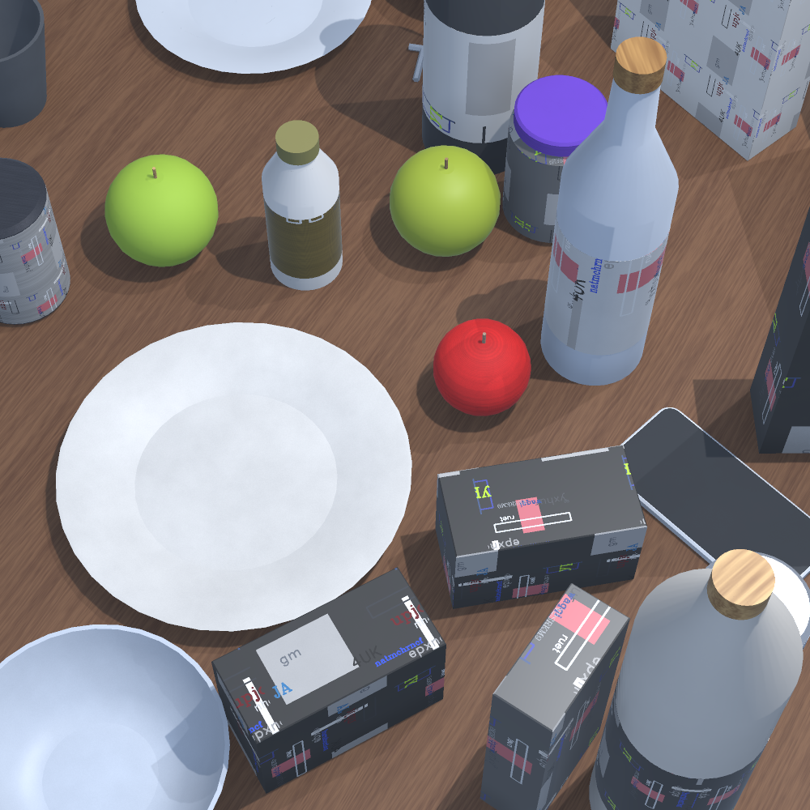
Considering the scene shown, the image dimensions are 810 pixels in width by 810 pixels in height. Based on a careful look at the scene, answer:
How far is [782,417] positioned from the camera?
1.163 metres

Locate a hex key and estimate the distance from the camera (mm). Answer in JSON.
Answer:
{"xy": [419, 61], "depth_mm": 1398}

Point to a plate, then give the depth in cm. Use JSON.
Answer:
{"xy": [233, 476], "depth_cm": 118.9}

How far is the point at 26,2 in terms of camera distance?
4.363 ft

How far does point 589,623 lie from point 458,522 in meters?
0.163

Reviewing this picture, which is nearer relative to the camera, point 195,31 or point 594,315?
point 594,315

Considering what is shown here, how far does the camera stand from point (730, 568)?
81.1 centimetres

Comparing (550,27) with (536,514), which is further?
(550,27)

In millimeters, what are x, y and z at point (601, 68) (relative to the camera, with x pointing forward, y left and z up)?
(1401, -162, 278)

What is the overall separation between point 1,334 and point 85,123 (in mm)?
210

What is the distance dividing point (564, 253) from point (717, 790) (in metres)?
0.375

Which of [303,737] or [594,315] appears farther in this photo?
[594,315]

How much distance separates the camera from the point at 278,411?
1218 mm

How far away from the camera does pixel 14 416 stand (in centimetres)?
122.0

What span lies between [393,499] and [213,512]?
0.411 feet

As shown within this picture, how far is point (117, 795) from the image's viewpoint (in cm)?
106.7

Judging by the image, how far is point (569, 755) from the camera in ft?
3.369

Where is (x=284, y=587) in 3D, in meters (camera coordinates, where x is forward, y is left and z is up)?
(1.135, 0.080, -0.122)

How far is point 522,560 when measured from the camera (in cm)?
109.6
